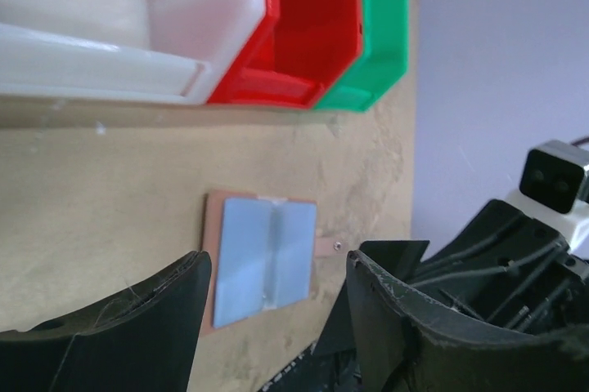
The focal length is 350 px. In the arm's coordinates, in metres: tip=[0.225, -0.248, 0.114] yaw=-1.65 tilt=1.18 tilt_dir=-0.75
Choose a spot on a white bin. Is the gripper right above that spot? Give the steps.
White bin: at (2, 51)
Going straight down, the gripper lands at: (131, 238)
Gap right in the image: about -0.075 m
Gap up in the image: about 0.075 m
Image right, in the arm's axes = (cos(yaw), sin(yaw)) = (cos(-1.65), sin(-1.65)) = (-0.079, -0.997)
Image up, in the arm's axes = (-sin(yaw), cos(yaw)) = (0.997, -0.079)
Move = gap right * image right + gap up * image up = -0.075 * (-0.079, -0.997) + 0.075 * (0.997, -0.079) = (0.081, 0.069) m
Target = tip + move = (0.225, -0.248) + (0.081, 0.069) = (0.306, -0.179) m
Distance to move = sqrt(0.081^2 + 0.069^2) = 0.106 m
Lined up (within 0.02 m)? 0.106 >= 0.02, so no
